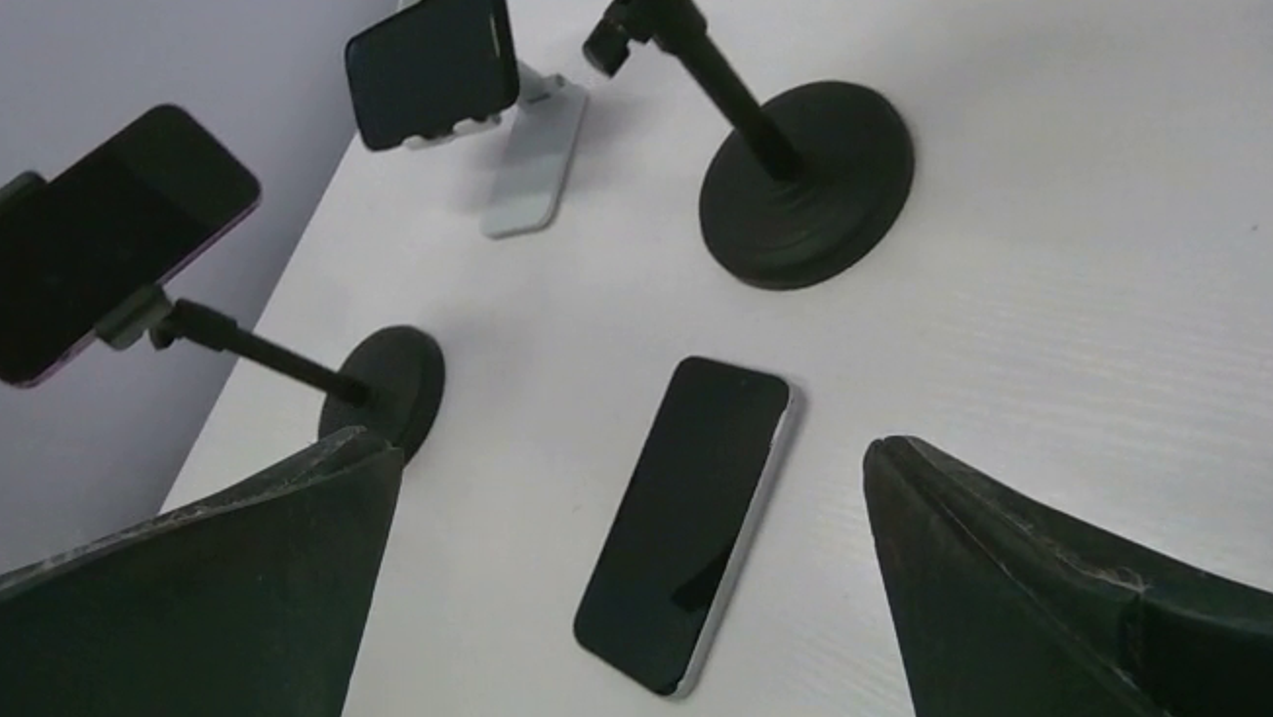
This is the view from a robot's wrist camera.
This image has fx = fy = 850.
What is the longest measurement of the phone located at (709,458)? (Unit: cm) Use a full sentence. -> The estimate for the length of the phone located at (709,458) is 14.3 centimeters.
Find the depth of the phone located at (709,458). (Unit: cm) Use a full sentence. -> The phone located at (709,458) is at a depth of 38.1 centimeters.
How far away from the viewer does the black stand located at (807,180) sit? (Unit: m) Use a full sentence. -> The distance between the lens and the black stand located at (807,180) is 0.399 meters.
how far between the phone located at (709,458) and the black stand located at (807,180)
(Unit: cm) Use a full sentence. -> The distance from the phone located at (709,458) to the black stand located at (807,180) is 13.8 centimeters.
